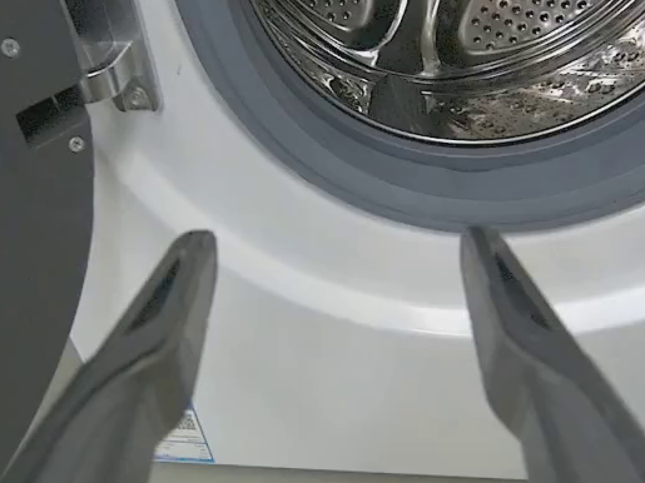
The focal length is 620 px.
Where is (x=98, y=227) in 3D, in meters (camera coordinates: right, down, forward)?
(-0.144, -0.009, 0.396)

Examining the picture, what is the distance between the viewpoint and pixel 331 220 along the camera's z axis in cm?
39.8

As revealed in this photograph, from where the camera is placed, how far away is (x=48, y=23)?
269 mm

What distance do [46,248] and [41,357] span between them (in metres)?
0.065

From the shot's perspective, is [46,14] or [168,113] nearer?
[46,14]

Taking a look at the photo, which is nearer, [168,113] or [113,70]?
[113,70]

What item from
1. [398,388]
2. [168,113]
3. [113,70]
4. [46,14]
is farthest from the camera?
[398,388]

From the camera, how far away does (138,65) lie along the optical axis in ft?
1.087

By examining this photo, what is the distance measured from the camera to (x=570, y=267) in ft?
1.307

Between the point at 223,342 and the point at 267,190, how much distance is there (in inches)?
5.37

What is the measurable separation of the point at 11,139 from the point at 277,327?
0.743 feet

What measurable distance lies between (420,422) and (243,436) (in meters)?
0.159

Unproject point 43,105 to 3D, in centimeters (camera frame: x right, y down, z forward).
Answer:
(-13.4, -6.5, 29.5)

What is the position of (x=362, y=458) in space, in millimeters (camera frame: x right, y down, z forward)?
(35, 196, 559)

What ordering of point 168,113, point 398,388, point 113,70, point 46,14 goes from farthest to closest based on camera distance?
point 398,388 > point 168,113 > point 113,70 > point 46,14

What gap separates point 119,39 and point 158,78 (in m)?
0.030

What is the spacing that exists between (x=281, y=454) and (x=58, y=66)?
40.7cm

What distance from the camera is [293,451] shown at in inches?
22.16

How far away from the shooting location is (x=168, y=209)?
1.279 feet

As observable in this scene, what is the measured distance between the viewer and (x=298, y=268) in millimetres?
426

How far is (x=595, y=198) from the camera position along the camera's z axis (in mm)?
356

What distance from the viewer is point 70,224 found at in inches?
12.55
